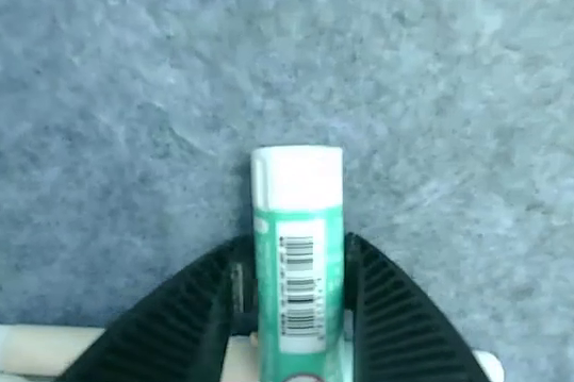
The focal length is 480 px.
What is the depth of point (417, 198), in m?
0.114
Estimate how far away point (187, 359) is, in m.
0.085
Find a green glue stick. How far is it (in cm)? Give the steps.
Pixel: (297, 180)
Endpoints: (257, 281), (342, 279)
Apparent size = sqrt((342 - 257)**2 + (281 - 279)**2) = 85 px
True size ~ 1.8 cm
Depth = focal length * true size / apparent size = 480 * 1.8 / 85 = 10.2 cm
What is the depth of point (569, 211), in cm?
11.4
